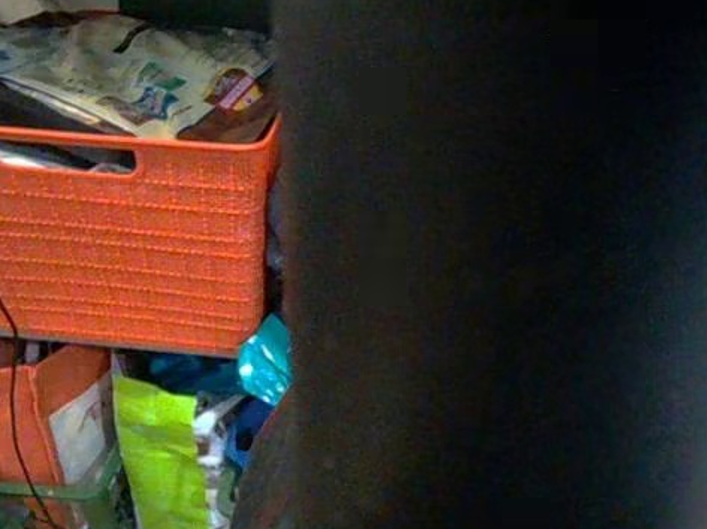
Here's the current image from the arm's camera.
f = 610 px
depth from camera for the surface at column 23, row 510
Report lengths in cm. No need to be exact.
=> 73 cm.
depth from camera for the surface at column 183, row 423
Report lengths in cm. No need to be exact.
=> 66 cm.
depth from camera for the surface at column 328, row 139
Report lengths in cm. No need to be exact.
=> 6 cm.
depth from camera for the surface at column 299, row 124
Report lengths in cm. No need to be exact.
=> 7 cm.
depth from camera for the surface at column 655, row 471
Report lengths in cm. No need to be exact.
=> 7 cm.
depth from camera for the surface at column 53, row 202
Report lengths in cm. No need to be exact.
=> 44 cm.
